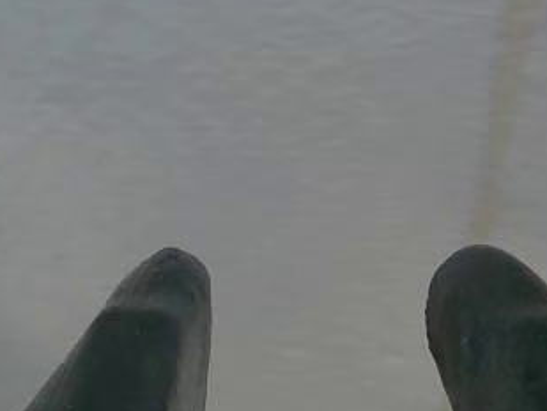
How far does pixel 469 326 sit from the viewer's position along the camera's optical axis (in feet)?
0.278

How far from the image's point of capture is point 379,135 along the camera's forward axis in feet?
0.863

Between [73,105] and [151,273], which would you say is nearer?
[151,273]

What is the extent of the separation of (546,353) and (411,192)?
0.202 meters

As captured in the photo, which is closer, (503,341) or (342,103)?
(503,341)

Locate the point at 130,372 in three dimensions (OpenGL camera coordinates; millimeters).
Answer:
(-13, -16, -66)

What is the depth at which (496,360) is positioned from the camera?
0.076 metres

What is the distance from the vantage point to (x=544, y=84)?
23.9 cm

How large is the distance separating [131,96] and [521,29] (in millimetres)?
145

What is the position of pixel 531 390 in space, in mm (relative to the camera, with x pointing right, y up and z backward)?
(25, -18, -68)

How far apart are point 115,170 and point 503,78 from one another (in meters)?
0.158

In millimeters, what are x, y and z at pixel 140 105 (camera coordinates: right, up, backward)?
(-53, 39, -285)

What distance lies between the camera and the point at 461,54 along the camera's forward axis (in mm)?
242

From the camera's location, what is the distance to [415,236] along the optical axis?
277mm

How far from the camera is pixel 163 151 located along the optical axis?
0.292 metres

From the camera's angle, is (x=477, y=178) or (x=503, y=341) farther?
(x=477, y=178)

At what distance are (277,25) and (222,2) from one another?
0.83 inches

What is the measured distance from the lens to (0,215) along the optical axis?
13.16 inches

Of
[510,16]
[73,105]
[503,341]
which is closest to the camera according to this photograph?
[503,341]

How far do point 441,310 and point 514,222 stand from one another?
0.594 feet

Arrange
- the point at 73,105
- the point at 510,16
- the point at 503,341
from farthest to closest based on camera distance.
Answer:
the point at 73,105
the point at 510,16
the point at 503,341

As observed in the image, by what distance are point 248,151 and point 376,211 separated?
54 millimetres

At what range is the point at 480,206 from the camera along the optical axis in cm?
26.5
